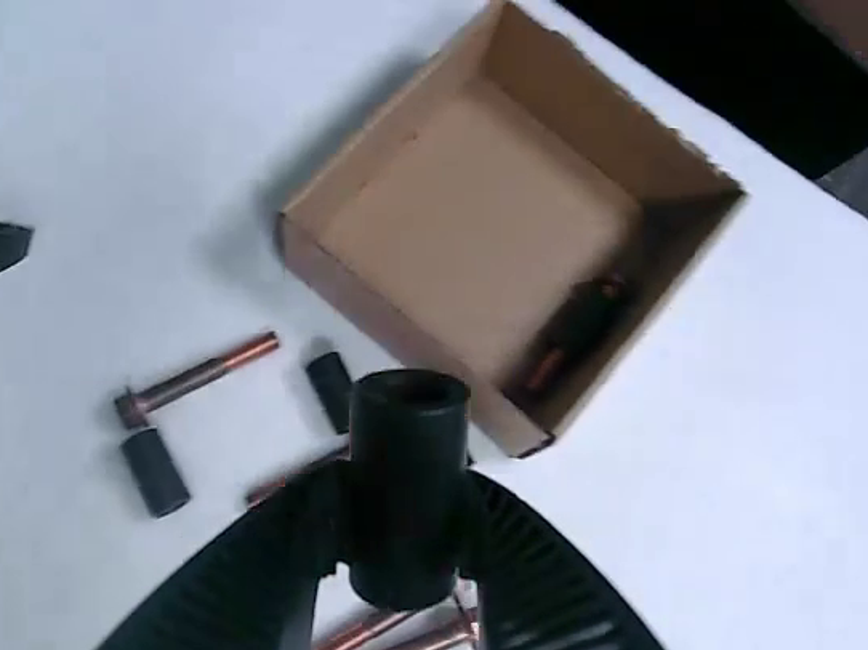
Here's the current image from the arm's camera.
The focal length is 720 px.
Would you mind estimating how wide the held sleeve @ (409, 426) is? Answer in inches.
approximately 0.9 in
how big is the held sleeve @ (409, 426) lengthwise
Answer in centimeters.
approximately 4.5 cm
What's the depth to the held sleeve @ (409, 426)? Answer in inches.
approximately 4.7 in
